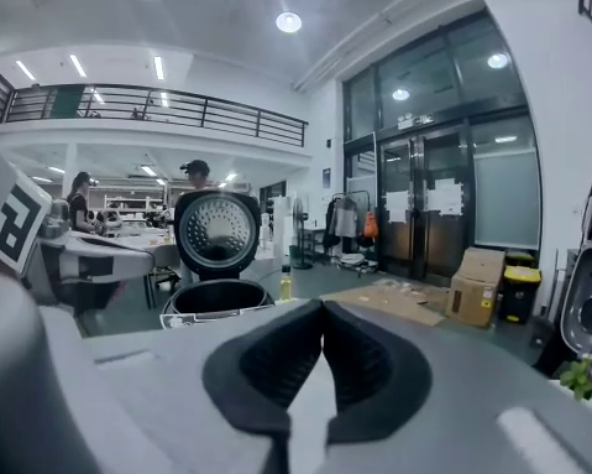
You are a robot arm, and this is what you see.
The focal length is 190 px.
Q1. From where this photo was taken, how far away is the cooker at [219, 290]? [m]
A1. 0.56 meters.

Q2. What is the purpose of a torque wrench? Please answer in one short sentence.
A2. It tightens a fastener to a specified torque.

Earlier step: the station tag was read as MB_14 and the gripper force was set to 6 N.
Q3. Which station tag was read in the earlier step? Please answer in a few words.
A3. MB_14

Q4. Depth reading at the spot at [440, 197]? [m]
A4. 2.28 meters.

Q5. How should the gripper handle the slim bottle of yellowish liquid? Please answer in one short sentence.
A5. It should grip the bottle gently around its body and keep it upright to avoid spilling.

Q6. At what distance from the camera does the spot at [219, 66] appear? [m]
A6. 3.45 meters.

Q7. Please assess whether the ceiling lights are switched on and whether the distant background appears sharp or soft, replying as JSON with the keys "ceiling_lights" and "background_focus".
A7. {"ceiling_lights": "on", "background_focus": "soft"}

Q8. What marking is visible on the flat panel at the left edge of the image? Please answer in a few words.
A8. A black-and-white blocky square marker

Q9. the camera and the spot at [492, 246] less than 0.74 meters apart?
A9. No.

